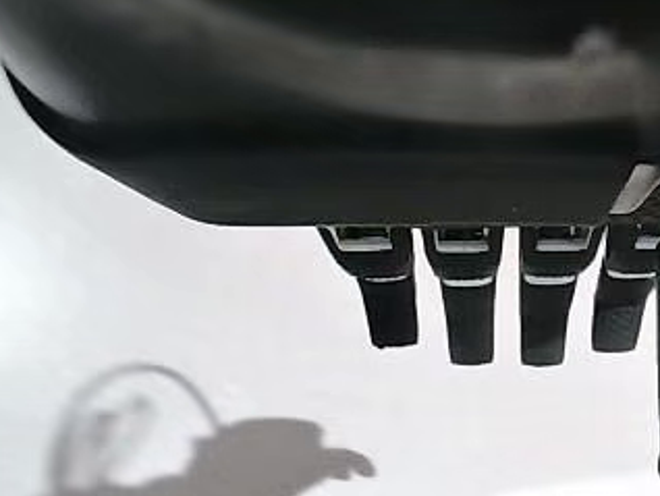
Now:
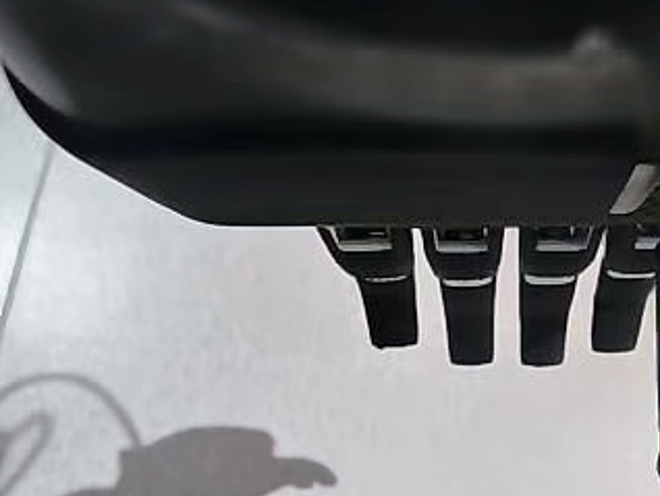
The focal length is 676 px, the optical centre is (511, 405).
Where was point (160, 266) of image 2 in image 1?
[3, 201]
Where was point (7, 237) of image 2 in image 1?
out of view
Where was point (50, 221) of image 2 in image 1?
out of view
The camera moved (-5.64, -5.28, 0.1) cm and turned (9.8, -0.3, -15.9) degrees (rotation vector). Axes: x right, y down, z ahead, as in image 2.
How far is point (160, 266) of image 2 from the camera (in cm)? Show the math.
Match in image 1: (3, 201)
Lens distortion: small
Corrected for the turn = (3, 201) rotated by (-9.8, 0.3, 15.9) degrees = (90, 199)
Parallax in x = 90 - 160 = -70 px
Pixels from centre = 90 - 511 = -421 px
Depth = (focal length * move right - pixels from centre * move ahead) / parallax = (676 * (-5.64) - (-421) * 0.1) / (-70) = (-3812.64 - (-42.1)) / (-70) = -3770.54 / (-70) = 53.9 cm
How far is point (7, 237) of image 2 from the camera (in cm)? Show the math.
Match in image 1: out of view, so can't triangulate
Depth by eye: about 49.0 cm
